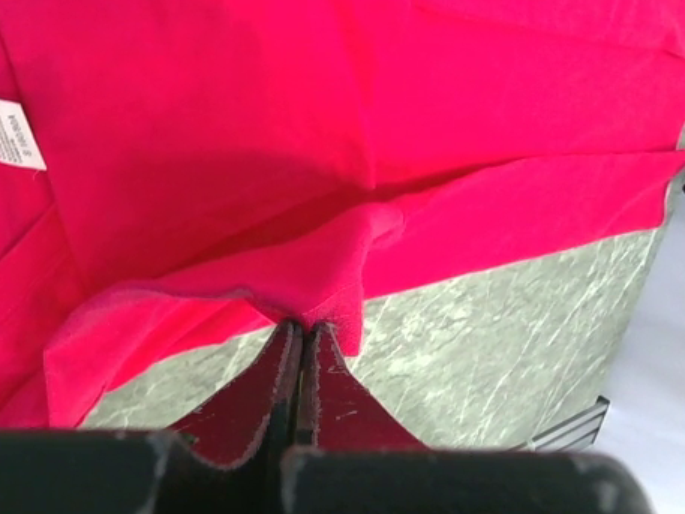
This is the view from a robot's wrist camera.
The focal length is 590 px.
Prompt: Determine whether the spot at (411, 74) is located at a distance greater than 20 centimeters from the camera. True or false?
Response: True.

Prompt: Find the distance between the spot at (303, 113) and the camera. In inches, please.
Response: 11.8 inches.

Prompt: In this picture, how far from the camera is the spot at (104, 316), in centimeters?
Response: 24.8 centimeters.

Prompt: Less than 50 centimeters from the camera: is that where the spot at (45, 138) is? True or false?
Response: True.

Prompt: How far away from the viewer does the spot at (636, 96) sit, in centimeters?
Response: 51.1 centimeters.

